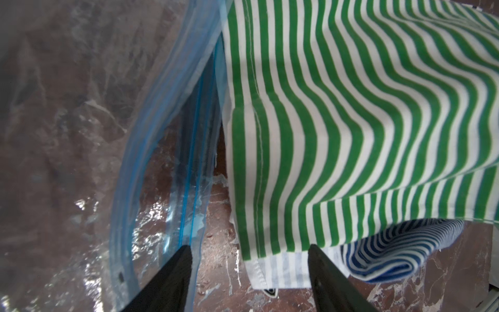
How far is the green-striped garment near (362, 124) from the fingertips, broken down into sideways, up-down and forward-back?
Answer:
5.8 cm to the right / 6.1 cm up / 2.4 cm forward
